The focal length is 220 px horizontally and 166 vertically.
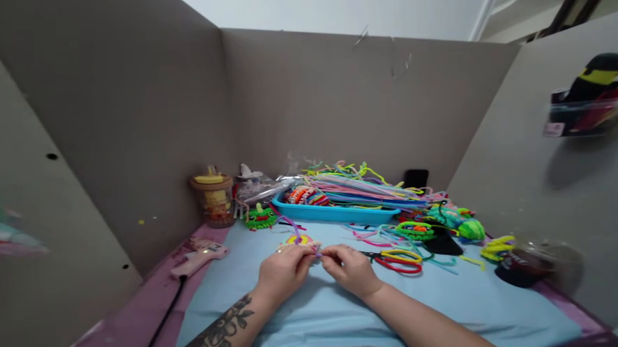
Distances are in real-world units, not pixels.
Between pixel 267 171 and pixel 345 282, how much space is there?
23.67 inches

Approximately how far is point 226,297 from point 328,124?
0.688 metres

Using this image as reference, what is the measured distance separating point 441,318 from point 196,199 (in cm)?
56.6

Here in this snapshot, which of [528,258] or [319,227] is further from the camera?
[319,227]

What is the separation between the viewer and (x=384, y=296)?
0.292 m

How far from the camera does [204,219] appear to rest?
1.858 feet

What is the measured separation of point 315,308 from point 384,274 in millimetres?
172

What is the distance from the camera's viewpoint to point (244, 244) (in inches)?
18.71

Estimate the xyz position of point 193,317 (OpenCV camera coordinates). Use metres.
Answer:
(-0.178, 0.293, 0.298)

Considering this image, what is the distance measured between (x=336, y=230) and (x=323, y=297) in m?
0.252

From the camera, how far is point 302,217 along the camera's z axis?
0.613 m

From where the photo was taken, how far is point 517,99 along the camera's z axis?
0.591 metres

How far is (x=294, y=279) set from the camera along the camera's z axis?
1.000 ft

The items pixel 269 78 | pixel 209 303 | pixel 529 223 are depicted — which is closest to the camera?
pixel 209 303

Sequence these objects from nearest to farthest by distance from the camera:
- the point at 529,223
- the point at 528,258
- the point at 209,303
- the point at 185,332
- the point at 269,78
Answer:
the point at 185,332 → the point at 209,303 → the point at 528,258 → the point at 529,223 → the point at 269,78

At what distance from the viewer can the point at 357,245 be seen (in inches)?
19.87

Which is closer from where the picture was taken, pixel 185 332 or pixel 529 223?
pixel 185 332

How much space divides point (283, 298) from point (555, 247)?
1.668 ft

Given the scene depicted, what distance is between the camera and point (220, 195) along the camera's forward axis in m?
0.527

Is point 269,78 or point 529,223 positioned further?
point 269,78

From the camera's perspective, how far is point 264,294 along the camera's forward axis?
286mm

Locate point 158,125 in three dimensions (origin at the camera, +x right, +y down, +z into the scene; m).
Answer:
(-0.383, -0.157, 0.618)

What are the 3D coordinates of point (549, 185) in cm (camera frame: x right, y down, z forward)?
(50.8, 3.4, 44.3)
